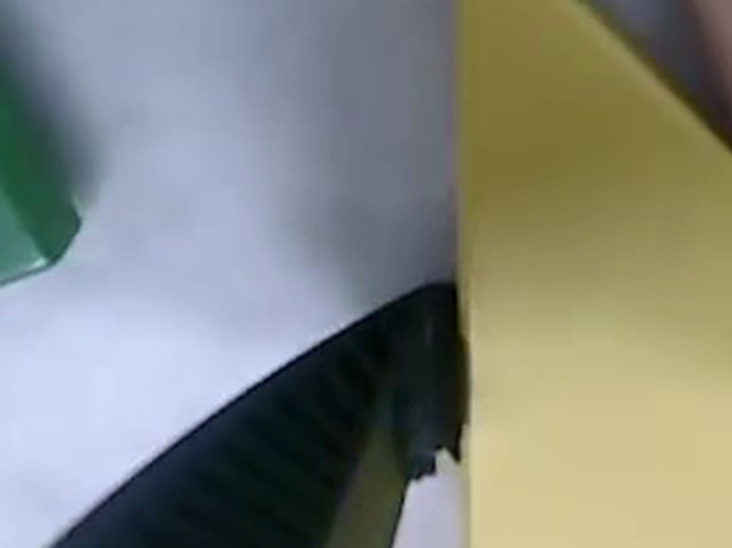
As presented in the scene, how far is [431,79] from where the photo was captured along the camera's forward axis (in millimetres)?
102

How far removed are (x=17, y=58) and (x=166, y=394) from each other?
0.037m

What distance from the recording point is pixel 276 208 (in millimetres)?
110

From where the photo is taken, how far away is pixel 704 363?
0.358 feet

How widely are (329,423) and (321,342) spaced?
0.011m

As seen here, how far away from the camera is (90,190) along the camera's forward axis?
0.111 meters

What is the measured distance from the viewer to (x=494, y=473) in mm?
119

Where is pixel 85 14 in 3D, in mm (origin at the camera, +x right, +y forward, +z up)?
(-23, 102, 22)

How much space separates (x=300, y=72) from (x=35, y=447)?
0.167ft

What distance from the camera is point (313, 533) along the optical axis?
9.3cm

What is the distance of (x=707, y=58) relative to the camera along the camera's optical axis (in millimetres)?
99

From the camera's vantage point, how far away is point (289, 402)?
106 millimetres

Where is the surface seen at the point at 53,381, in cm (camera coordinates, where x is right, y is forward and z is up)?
(-3.0, 12.3, -1.0)

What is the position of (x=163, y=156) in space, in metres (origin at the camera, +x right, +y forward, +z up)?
(-0.018, 0.108, 0.011)

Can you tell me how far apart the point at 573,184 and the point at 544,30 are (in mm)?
15

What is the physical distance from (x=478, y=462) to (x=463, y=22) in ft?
0.150

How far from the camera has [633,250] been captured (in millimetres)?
105

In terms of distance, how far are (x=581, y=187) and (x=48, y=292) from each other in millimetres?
52
